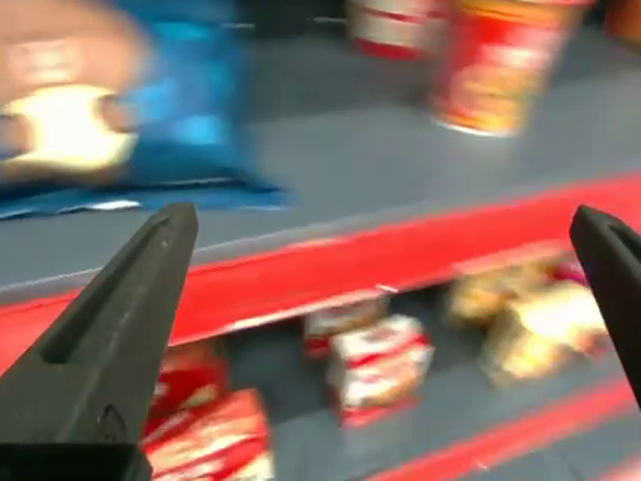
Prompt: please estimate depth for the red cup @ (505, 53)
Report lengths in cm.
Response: 32.3 cm

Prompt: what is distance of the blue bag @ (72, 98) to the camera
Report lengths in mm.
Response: 249 mm

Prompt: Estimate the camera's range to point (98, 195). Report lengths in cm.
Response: 28.5 cm

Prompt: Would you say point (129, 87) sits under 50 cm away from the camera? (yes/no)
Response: yes

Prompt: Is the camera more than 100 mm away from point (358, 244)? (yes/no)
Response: yes

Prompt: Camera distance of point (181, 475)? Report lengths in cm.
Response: 50.2 cm

